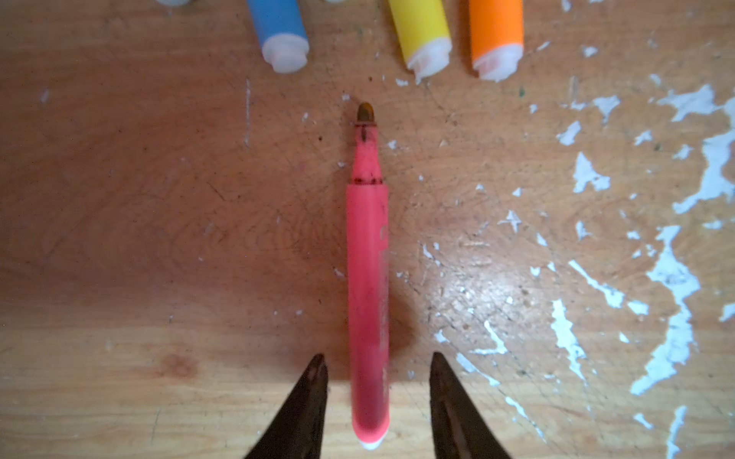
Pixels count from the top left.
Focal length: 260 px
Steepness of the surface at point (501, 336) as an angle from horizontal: 0°
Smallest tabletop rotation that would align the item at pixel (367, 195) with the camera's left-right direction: 89°
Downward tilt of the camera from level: 79°
